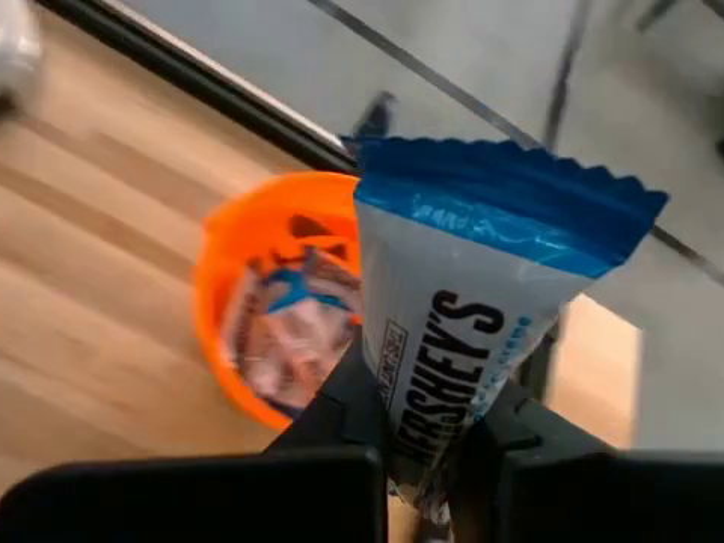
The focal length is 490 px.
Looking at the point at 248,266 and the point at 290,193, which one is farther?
the point at 248,266

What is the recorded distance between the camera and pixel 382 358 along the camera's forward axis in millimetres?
72

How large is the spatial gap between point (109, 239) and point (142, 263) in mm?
27

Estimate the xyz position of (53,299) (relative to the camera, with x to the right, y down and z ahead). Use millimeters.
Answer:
(-190, 17, 305)

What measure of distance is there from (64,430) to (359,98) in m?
1.681

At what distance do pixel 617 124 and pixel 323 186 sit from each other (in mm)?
2590

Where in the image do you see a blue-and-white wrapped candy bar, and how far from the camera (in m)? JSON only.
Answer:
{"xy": [463, 287], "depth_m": 0.058}

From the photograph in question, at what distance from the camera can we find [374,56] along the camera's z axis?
75.49 inches

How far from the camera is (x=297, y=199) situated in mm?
286

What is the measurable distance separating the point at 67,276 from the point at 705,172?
308.9cm

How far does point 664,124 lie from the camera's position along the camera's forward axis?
2.597 m

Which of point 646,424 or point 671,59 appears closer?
point 646,424

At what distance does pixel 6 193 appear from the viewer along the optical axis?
12.47 inches

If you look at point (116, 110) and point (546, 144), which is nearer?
point (116, 110)

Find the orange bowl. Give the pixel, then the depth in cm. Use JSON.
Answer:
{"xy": [276, 323], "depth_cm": 29.3}

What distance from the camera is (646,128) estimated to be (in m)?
2.506

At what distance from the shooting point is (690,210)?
2369mm

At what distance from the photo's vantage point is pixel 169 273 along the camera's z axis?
338 millimetres

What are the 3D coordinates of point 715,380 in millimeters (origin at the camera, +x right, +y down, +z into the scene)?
(1469, 454, 1972)
